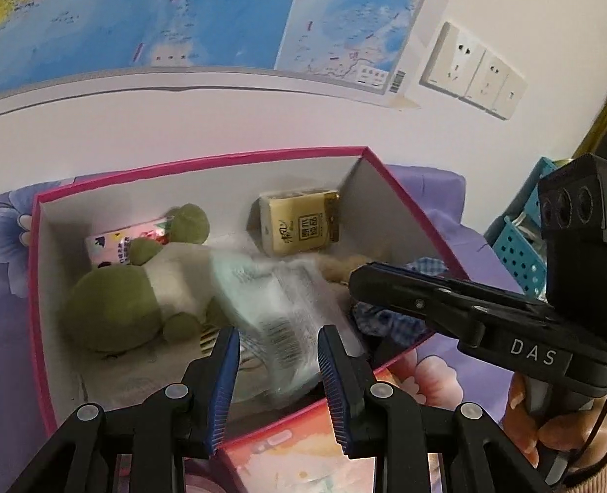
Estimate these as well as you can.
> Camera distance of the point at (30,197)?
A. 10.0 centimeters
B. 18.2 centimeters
B.
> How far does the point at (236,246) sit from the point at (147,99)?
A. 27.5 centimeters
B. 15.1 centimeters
B.
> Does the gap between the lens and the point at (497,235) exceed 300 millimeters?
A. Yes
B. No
A.
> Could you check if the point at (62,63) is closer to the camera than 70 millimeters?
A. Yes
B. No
B.
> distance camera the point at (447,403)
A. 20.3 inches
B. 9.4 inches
B.
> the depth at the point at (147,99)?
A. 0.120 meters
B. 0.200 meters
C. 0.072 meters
B.
